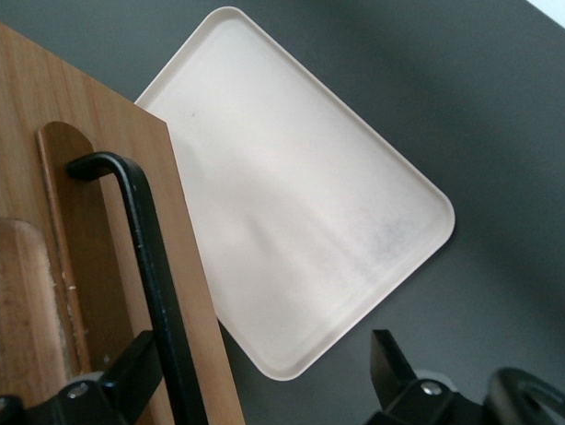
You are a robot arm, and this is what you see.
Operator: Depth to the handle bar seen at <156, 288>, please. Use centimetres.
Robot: About 13.9 cm
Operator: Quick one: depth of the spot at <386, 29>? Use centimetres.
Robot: About 38.3 cm
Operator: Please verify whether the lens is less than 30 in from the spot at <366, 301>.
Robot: Yep
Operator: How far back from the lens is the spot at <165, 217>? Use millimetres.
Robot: About 230 mm
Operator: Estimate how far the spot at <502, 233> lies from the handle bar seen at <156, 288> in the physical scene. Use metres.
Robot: About 0.332 m
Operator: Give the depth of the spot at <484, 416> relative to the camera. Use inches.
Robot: About 3.6 in
